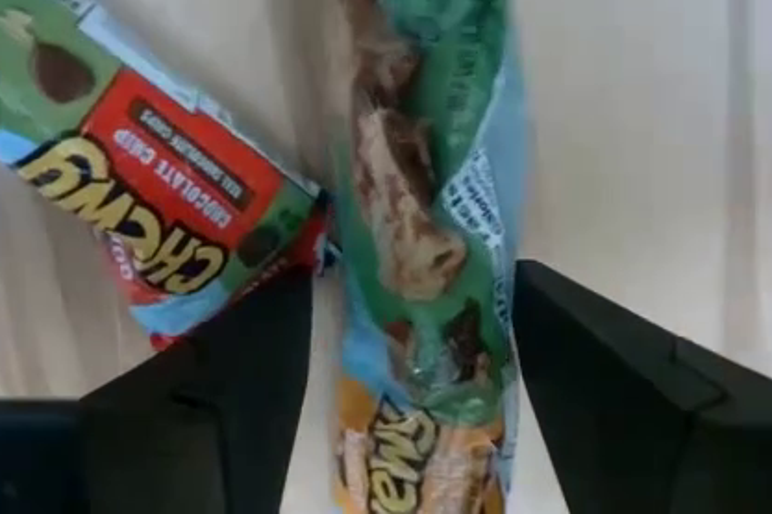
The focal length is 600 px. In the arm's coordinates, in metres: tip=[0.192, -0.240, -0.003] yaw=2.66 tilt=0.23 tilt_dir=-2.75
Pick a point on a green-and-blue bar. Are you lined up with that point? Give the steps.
Green-and-blue bar: pixel (424, 219)
Where the gripper would land: (417, 291)
Error right in the image ≈ -0.003 m
Error up in the image ≈ 0.018 m
Image right, in the arm's axes = (cos(yaw), sin(yaw)) = (cos(2.66), sin(2.66)) = (-0.886, 0.463)
Image up, in the arm's axes = (-sin(yaw), cos(yaw)) = (-0.463, -0.886)
Move = error right × image right + error up × image up = -0.003 × (-0.886, 0.463) + 0.018 × (-0.463, -0.886) = (-0.006, -0.017) m
New position = tip + move = (0.192, -0.240) + (-0.006, -0.017) = (0.186, -0.257) m
Distance to move = √((-0.006)² + (-0.017)²) = 0.018 m
Lined up (within 0.02 m)? 0.018 < 0.02, so yes
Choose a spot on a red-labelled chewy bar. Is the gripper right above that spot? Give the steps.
Red-labelled chewy bar: pixel (117, 152)
Where the gripper would land: (417, 291)
Error right in the image ≈ -0.048 m
Error up in the image ≈ 0.028 m
Image right, in the arm's axes = (cos(yaw), sin(yaw)) = (cos(2.66), sin(2.66)) = (-0.886, 0.463)
Image up, in the arm's axes = (-sin(yaw), cos(yaw)) = (-0.463, -0.886)
Move = error right × image right + error up × image up = -0.048 × (-0.886, 0.463) + 0.028 × (-0.463, -0.886) = (0.030, -0.047) m
New position = tip + move = (0.192, -0.240) + (0.030, -0.047) = (0.222, -0.287) m
Distance to move = √(0.030² + (-0.047)²) = 0.056 m
Lined up (within 0.02 m)? 0.056 ≥ 0.02, so no
